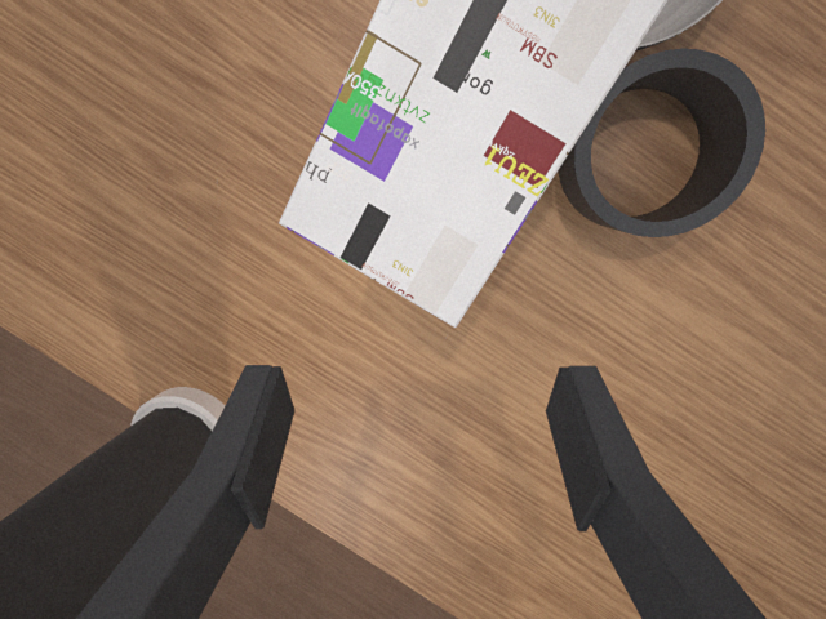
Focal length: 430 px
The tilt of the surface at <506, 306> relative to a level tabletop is 0 deg.
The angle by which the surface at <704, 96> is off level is 90 deg.
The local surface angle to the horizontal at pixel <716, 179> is 90 deg.
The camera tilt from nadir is 17 deg.
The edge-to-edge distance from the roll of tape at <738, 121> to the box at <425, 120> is 12 millimeters.
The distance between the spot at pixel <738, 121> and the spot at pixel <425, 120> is 199 millimeters.
